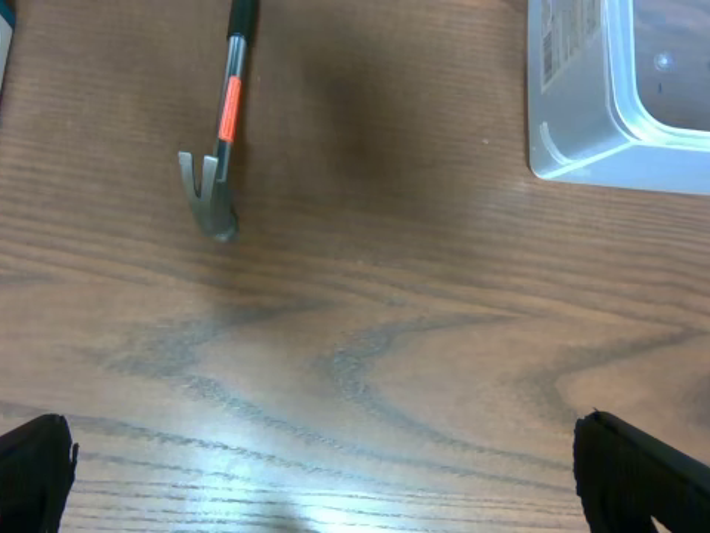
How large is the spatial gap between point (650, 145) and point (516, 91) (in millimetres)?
107

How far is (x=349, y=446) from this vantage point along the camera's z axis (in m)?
0.249

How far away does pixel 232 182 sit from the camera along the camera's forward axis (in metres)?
0.256

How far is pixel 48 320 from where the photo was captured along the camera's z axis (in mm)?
236

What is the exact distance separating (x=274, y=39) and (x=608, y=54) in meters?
0.169

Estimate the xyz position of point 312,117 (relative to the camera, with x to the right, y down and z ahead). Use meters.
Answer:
(-0.023, -0.082, 0.265)

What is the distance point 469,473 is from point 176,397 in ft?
0.519

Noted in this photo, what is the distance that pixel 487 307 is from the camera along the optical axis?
10.50 inches

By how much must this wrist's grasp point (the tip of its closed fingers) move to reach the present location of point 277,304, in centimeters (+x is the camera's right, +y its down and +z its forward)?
(-3.7, -1.4, 15.7)

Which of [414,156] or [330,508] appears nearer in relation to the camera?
[330,508]

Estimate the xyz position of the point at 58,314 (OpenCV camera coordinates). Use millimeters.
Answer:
(-151, 24, 237)

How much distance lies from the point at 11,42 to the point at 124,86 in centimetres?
6.5

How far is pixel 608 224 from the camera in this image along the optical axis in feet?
0.923

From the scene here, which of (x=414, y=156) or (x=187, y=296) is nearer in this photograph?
(x=187, y=296)

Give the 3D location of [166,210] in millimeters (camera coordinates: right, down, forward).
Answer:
(-99, -29, 250)

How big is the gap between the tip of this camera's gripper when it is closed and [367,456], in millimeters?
168

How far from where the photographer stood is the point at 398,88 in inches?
10.77

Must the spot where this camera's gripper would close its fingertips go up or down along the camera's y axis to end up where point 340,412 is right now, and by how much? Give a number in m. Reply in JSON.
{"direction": "down", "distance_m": 0.042}

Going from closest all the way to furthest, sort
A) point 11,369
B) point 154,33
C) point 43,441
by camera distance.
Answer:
1. point 43,441
2. point 11,369
3. point 154,33

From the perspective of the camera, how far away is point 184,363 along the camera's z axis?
243 mm

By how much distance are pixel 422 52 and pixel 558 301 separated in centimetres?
16.1

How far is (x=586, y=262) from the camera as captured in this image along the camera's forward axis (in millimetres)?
277

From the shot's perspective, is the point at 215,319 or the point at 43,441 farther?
the point at 215,319

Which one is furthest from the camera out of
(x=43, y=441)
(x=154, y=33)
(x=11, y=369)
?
(x=154, y=33)

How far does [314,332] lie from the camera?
0.830 feet

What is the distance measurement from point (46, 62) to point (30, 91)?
18 mm

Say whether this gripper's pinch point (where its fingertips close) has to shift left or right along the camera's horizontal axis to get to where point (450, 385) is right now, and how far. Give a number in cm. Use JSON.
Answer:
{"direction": "right", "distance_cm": 5.5}
